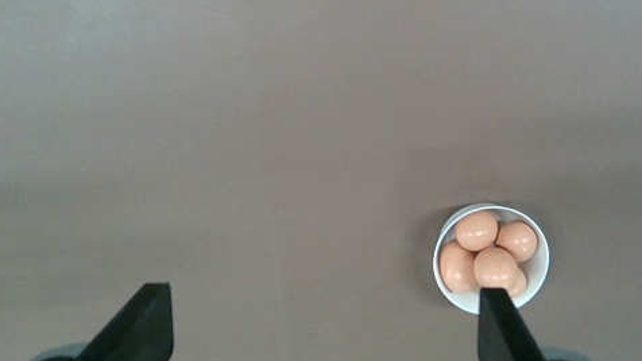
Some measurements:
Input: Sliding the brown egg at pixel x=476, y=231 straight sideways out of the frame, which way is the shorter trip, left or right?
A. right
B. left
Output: A
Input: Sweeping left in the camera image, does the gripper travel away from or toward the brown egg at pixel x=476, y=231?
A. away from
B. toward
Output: A
